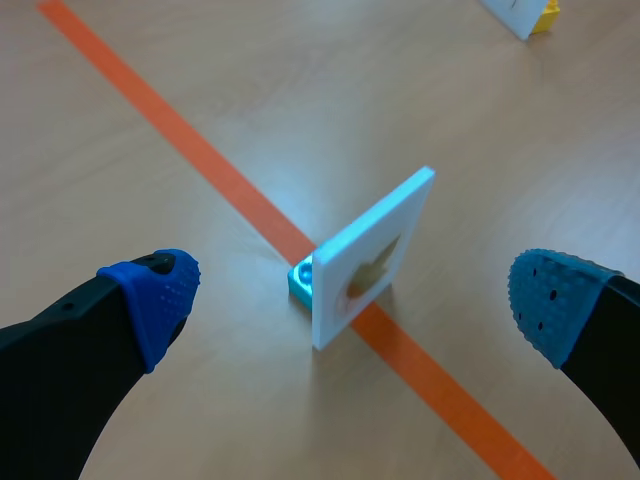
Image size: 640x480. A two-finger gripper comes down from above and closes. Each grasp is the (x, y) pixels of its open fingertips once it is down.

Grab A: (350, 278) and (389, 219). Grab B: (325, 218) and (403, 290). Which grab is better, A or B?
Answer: B

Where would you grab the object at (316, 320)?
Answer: [[337, 226], [405, 268]]

